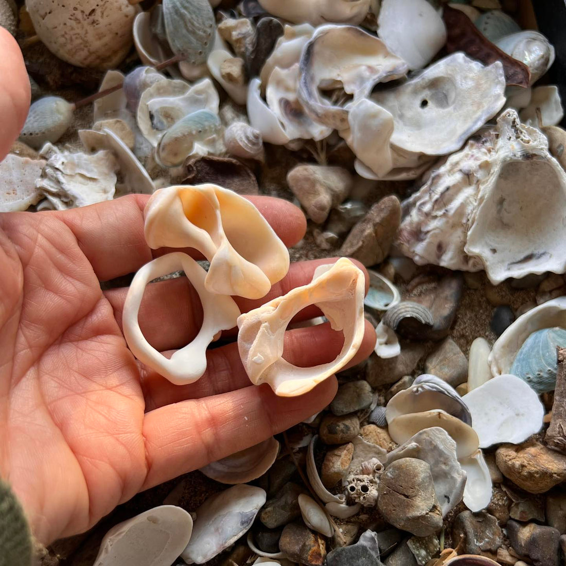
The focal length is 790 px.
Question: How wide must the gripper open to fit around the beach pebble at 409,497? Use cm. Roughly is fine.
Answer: 2

